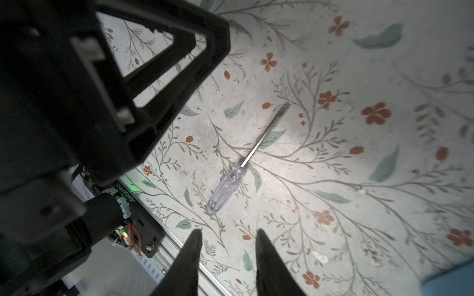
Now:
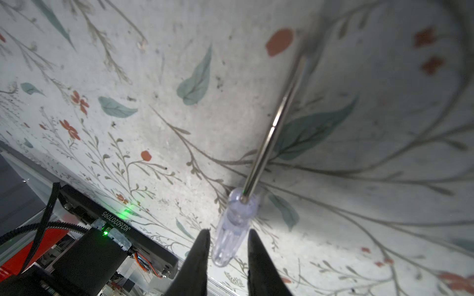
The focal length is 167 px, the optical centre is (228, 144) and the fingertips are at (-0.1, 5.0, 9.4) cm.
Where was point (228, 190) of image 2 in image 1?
[231, 164]
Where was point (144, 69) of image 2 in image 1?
[212, 99]
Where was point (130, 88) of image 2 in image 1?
[201, 104]
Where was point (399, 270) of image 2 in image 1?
[301, 214]
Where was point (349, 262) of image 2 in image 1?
[281, 212]
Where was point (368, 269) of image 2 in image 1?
[289, 216]
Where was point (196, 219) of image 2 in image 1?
[202, 186]
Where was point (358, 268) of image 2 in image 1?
[285, 215]
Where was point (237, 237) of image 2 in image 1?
[228, 190]
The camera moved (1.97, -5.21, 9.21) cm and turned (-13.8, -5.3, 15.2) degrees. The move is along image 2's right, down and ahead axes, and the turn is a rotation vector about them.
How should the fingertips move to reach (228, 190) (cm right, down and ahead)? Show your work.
Match in image 1: (231, 164)
Lens distortion: small
Without the rotation = (231, 164) rotated by (13.8, 5.3, -15.2) degrees = (246, 120)
Parallax in y = 120 - 190 = -70 px
Pixels from centre = 120 - 144 = -24 px
Depth = (focal length * move down - pixels from centre * move ahead) / parallax = (167 * (-5.21) - (-24) * 9.21) / (-70) = (-870.07 - (-221.04)) / (-70) = -649.03 / (-70) = 9.3 cm
Right of the camera: about 0.0 cm
Down from the camera: about 2.4 cm
From the fingertips = (right, down, depth) - fingertips = (0.0, 2.4, 9.3) - (-0.1, 5.0, 9.4) = (0.1, -2.6, -0.1) cm
Between the fingers? no
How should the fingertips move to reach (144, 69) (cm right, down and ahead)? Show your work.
Match in image 1: (212, 99)
Lens distortion: small
Without the rotation = (212, 99) rotated by (13.8, 5.3, -15.2) degrees = (209, 57)
Parallax in x = 209 - 144 = 65 px
Pixels from centre = 209 - 228 = -19 px
Depth = (focal length * move right - pixels from centre * move ahead) / parallax = (167 * 1.97 - (-19) * 9.21) / 65 = (328.99 - (-174.99)) / 65 = 503.98 / 65 = 7.8 cm
Right of the camera: about -3.9 cm
Down from the camera: about -3.2 cm
From the fingertips = (right, down, depth) - fingertips = (-3.9, -3.2, 7.8) - (-0.1, 5.0, 9.4) = (-3.8, -8.2, -1.6) cm
Between the fingers? no
